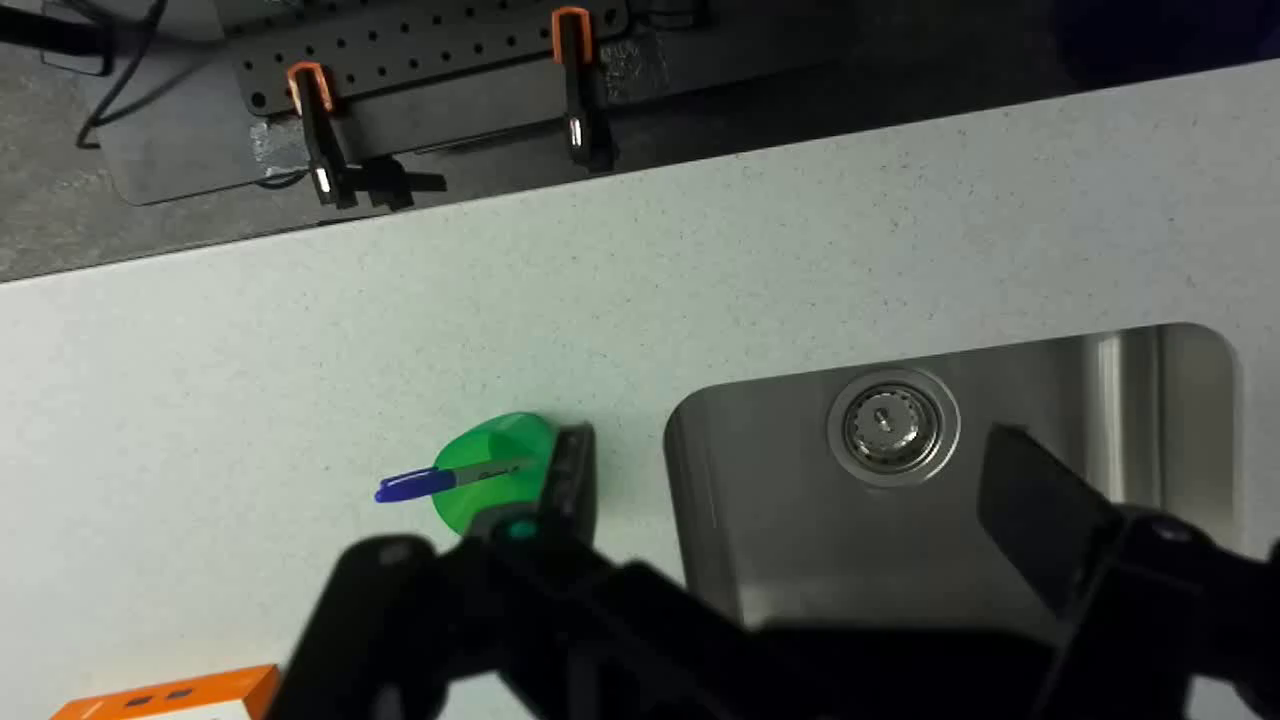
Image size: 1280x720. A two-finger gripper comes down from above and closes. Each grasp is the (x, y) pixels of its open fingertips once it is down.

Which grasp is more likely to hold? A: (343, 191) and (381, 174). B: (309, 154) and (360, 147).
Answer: B

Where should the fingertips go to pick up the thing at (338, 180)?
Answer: [[312, 197], [373, 177]]

